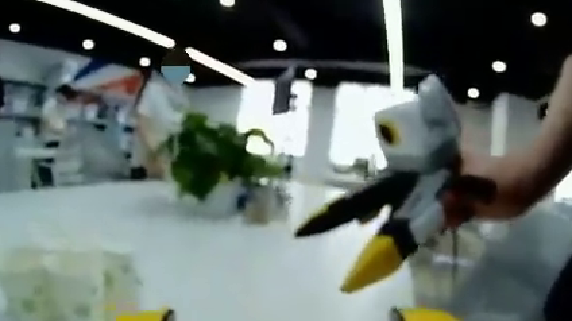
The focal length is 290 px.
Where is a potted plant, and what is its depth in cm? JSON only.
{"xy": [213, 166], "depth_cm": 77.9}
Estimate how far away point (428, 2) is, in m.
2.446
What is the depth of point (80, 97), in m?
3.826
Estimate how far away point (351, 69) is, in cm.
495.9
